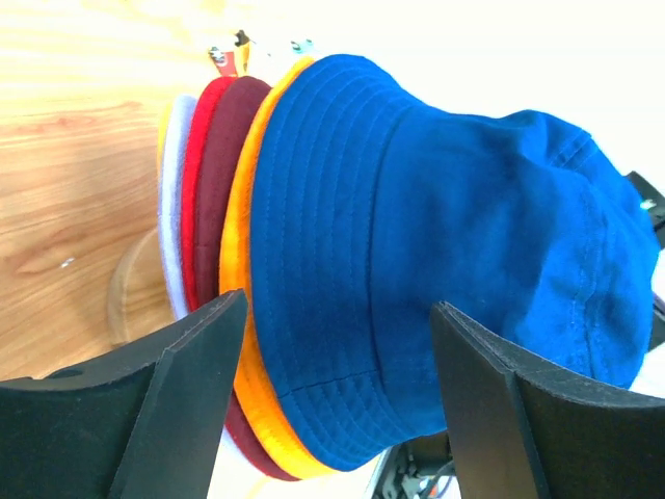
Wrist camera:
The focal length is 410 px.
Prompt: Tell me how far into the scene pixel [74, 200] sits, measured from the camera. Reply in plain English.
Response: 27.3 centimeters, roughly.

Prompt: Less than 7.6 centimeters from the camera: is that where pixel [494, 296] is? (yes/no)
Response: no

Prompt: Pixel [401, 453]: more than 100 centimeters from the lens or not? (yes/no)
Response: no

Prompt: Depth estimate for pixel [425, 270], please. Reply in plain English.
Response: Around 15.3 centimeters.

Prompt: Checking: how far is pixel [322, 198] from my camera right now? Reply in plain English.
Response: About 16.2 centimeters from the camera.

